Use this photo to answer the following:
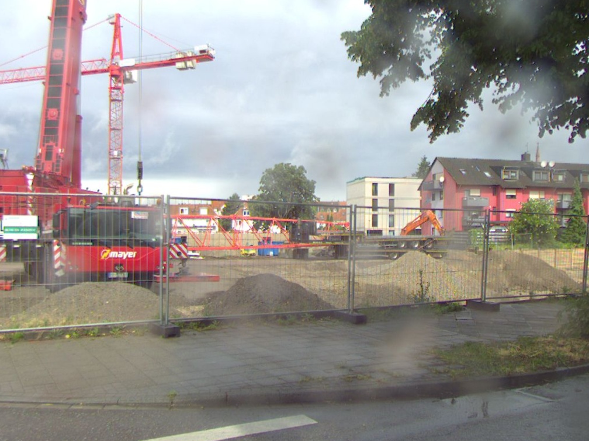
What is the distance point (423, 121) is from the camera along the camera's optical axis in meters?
13.8

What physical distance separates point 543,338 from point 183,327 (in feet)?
17.6

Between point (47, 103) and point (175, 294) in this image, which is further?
point (47, 103)

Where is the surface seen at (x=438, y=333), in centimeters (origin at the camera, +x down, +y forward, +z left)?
(166, 877, -218)

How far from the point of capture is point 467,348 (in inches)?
310

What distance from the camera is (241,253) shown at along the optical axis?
143 ft

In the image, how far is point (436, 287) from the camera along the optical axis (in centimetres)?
2687

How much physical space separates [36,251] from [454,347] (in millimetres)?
15764

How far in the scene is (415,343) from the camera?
804 cm

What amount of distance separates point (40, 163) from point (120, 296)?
12219 millimetres

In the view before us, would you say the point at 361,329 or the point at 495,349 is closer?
the point at 495,349

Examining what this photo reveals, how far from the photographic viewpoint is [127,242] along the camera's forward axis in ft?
51.5

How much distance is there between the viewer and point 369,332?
885 centimetres

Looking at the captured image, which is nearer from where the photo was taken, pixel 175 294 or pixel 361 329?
pixel 361 329

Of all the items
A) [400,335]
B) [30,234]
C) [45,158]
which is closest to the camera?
[30,234]

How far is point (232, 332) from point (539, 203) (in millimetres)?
68773

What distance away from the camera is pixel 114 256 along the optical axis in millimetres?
15489

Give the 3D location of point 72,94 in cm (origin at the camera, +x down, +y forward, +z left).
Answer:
(-522, 2477, 964)

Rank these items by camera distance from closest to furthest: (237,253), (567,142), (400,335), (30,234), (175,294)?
(30,234) → (400,335) → (567,142) → (175,294) → (237,253)

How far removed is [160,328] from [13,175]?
50.2 ft

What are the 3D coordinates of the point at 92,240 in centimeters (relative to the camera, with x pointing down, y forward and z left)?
(53, 1532, 545)

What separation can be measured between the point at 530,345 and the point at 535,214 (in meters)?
66.1

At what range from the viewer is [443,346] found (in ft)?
26.0
